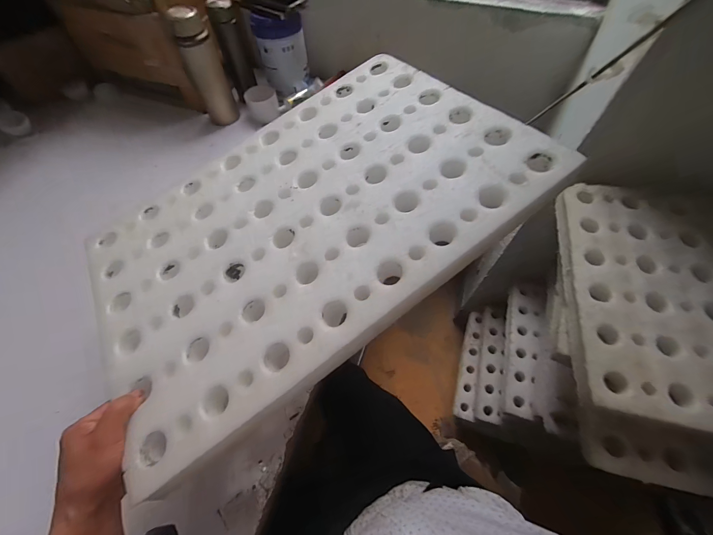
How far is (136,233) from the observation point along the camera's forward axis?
428mm

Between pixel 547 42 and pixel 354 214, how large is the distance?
2.270ft

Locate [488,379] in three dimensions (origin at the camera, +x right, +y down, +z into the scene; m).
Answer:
(0.426, 0.359, 0.967)

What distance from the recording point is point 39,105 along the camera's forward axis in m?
0.865

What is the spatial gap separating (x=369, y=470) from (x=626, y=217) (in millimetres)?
603

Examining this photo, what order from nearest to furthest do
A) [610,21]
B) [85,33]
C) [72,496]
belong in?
[72,496], [610,21], [85,33]

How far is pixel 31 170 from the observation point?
0.806 m

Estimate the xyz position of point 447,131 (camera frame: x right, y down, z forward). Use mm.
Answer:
(116, -173, 384)

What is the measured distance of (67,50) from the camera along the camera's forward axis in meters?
0.848

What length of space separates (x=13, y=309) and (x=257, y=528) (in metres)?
0.804

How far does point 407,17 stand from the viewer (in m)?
0.746

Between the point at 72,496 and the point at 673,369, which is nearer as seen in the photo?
the point at 72,496

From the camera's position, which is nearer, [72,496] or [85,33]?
[72,496]

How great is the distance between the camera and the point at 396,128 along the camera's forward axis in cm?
40.8

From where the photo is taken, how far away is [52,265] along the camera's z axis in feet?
2.673

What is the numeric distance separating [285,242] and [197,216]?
157 mm

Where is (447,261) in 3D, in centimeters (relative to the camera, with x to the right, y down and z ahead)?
(9.0, -0.6, 29.7)

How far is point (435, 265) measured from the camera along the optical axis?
29.9 cm

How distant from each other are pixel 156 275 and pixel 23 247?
2.384ft

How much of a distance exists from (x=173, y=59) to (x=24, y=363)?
2.677 feet

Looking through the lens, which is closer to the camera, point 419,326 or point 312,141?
point 312,141

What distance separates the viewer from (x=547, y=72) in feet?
2.274

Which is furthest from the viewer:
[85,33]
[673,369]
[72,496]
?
[85,33]
